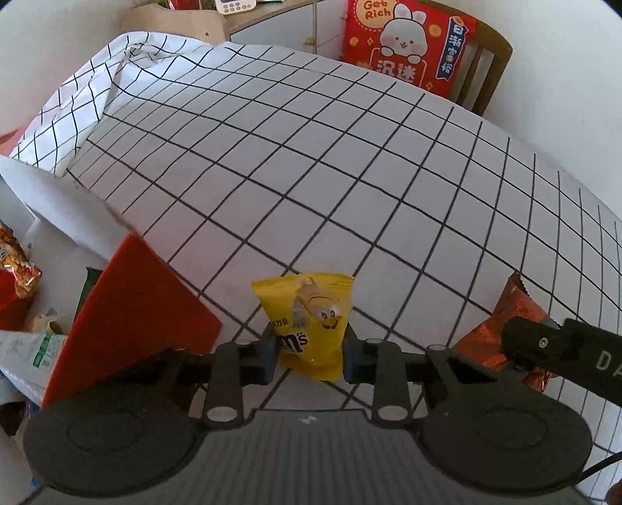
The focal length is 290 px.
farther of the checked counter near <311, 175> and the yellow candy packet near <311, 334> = the checked counter
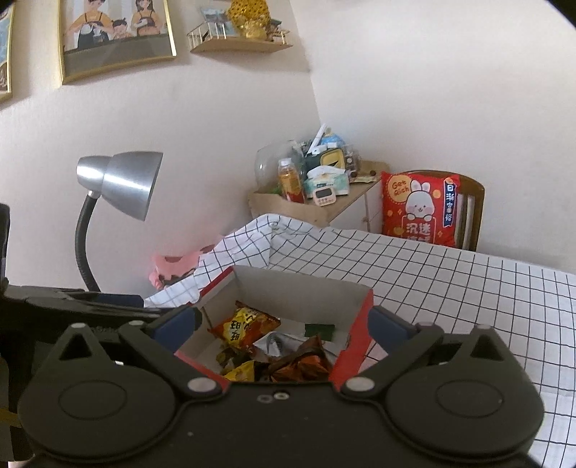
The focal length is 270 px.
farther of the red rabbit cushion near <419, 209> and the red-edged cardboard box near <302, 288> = the red rabbit cushion
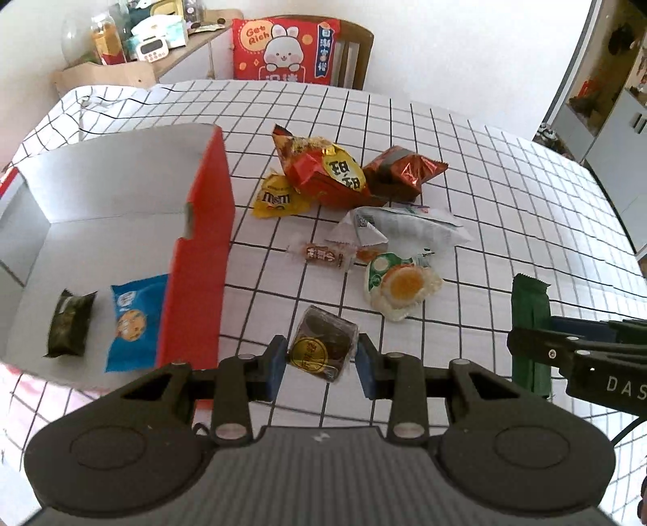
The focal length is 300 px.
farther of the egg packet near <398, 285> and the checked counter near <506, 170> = the checked counter
